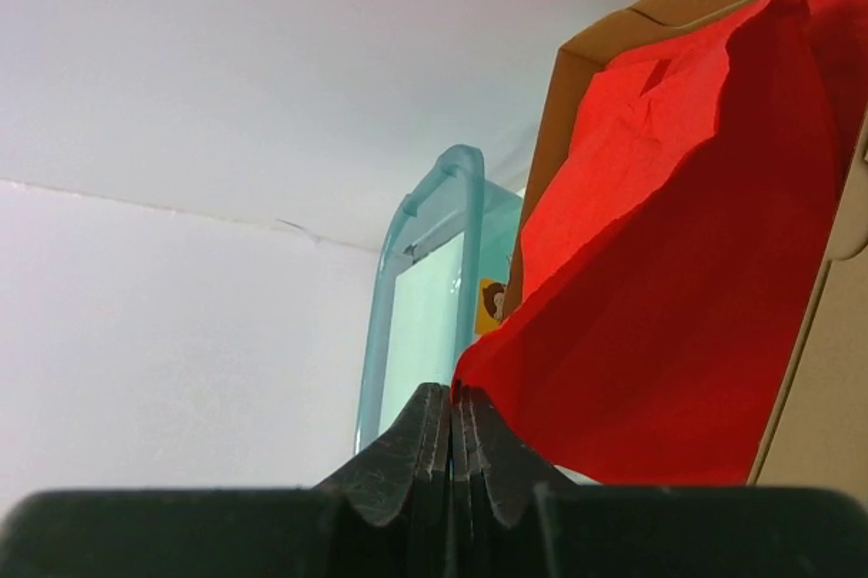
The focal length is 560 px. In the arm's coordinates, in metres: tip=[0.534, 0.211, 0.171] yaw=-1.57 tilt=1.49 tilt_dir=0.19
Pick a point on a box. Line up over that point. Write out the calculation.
Box: at (845, 384)
Spot straight below the gripper: (726, 430)
Gap right in the picture ≈ 0.024 m
Gap up in the picture ≈ 0.012 m
Picture right, in the arm's axes = (cos(yaw), sin(yaw)) = (cos(-1.57), sin(-1.57)) = (0.001, -1.000)
Picture up, in the arm's axes = (-sin(yaw), cos(yaw)) = (1.000, 0.001)
Move = gap right · picture right + gap up · picture up = 0.024 · (0.001, -1.000) + 0.012 · (1.000, 0.001) = (0.012, -0.024) m
New position = tip + move = (0.534, 0.211) + (0.012, -0.024) = (0.546, 0.187) m
Distance to move = √(0.012² + (-0.024)²) = 0.027 m
Already lined up (within 0.02 m)? 0.027 ≥ 0.02, so no
